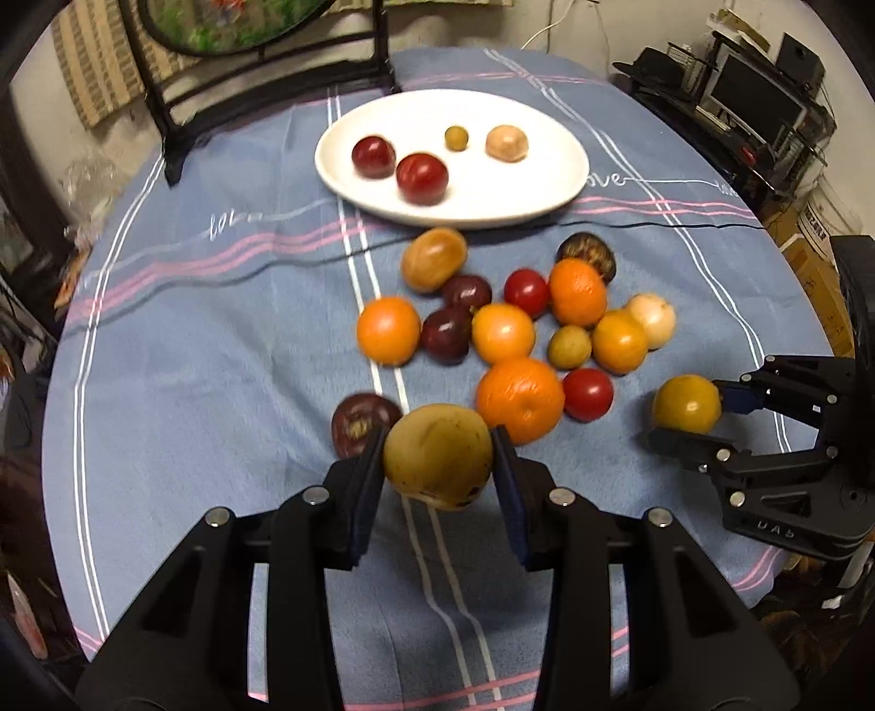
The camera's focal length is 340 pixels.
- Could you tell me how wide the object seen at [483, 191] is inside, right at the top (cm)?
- approx. 24.4 cm
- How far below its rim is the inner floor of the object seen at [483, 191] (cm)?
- approx. 3.0 cm
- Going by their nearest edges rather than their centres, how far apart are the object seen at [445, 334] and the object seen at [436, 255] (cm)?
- approx. 1.7 cm
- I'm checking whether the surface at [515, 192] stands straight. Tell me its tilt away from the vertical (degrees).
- approx. 88 degrees
